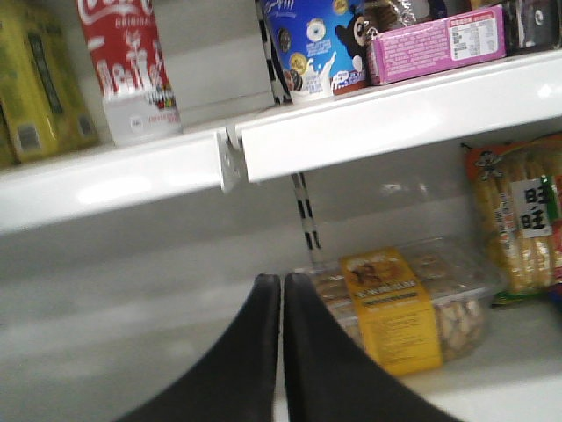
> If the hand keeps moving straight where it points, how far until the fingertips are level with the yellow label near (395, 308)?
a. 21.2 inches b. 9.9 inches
b. 9.9 inches
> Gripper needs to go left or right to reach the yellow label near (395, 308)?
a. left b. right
b. right
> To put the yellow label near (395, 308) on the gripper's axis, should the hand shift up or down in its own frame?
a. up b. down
b. down
